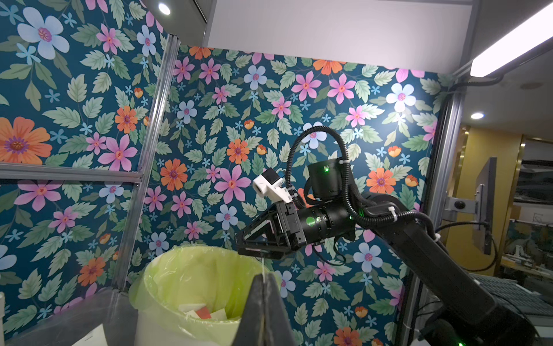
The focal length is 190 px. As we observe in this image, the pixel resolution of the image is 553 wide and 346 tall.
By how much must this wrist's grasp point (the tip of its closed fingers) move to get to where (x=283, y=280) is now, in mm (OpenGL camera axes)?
(58, -303, -592)

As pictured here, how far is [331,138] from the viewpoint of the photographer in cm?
67.6

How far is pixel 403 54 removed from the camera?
695mm

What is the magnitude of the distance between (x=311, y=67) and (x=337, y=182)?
54.1 centimetres

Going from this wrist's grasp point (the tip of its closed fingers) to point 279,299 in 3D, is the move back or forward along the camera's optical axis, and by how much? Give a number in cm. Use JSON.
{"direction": "back", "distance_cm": 1.9}

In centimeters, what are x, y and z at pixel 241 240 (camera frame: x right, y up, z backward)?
(-4.0, -9.5, -29.8)

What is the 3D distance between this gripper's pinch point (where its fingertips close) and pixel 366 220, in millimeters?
258

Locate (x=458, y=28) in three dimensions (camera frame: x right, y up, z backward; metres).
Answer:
(0.664, 0.473, -0.668)

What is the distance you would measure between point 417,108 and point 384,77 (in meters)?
0.145

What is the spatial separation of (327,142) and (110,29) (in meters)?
0.762

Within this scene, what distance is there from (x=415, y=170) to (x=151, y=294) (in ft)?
2.514

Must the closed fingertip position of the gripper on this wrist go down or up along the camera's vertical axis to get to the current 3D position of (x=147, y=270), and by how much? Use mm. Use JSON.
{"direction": "down", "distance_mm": 116}

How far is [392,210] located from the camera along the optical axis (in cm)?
30.3

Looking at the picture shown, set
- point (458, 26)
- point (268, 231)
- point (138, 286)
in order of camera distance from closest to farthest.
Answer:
point (268, 231) → point (138, 286) → point (458, 26)

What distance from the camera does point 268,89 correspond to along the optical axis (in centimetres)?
72.9

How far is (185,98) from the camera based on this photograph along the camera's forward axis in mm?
788

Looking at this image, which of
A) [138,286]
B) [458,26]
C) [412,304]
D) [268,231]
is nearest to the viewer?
[268,231]

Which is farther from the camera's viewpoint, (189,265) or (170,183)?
(170,183)

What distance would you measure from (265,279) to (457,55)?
97.5 centimetres

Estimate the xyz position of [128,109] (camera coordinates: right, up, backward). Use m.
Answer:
(-0.493, 0.216, -0.688)

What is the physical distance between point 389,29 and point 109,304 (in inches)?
52.60

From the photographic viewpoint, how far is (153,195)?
0.782 meters

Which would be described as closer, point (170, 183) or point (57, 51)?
point (57, 51)

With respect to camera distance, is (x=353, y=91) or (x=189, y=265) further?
(x=353, y=91)

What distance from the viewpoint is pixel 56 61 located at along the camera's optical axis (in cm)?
48.2

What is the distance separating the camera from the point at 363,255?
64.9 centimetres

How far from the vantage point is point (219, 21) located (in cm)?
84.7
